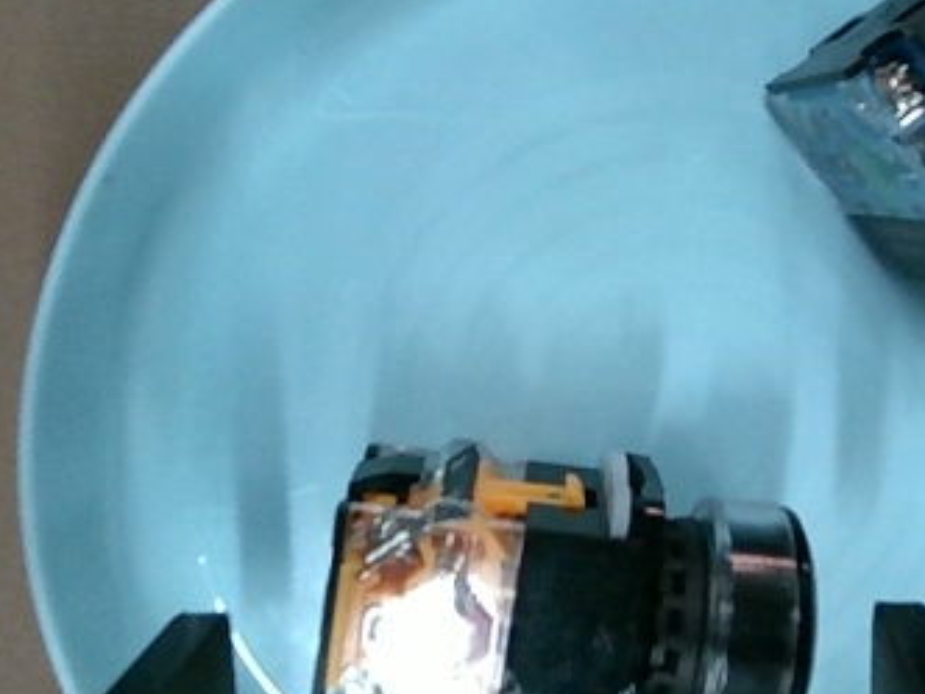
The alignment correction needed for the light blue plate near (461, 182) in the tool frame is 15 mm left and 68 mm up.
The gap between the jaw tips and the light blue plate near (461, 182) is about 70 mm.
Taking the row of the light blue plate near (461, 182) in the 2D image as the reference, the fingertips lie below it.
